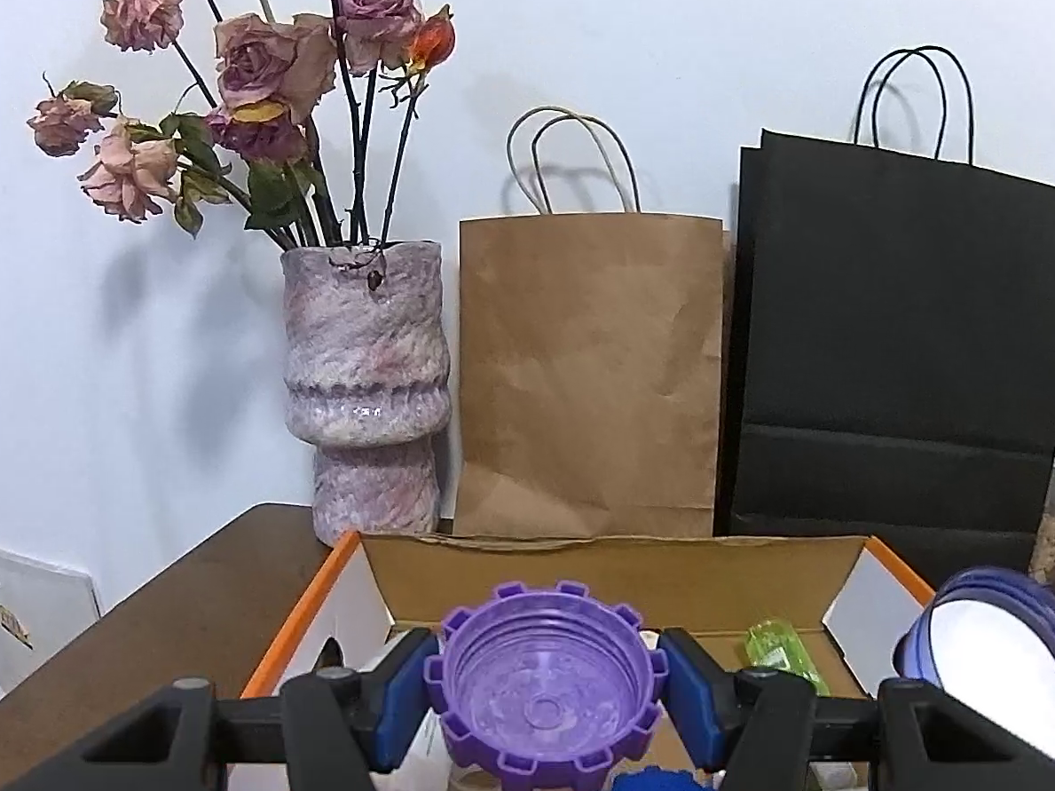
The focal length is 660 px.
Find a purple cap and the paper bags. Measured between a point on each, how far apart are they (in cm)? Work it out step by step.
Purple cap: pixel (547, 709), depth ≈ 14.1 cm
Paper bags: pixel (591, 376), depth ≈ 48.8 cm
Gap in the image plane ≈ 13.1 cm
Depth gap = 48.8 - 14.1 = 34.7 cm
Distance = sqrt(gap in the image plane^2 + depth gap^2) = sqrt(13.1^2 + 34.7^2) = 37.1 cm
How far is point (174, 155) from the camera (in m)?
0.367
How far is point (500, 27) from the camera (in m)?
0.468
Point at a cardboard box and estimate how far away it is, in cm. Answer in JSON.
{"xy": [866, 589], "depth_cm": 38.1}
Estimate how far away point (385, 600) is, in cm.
40.6
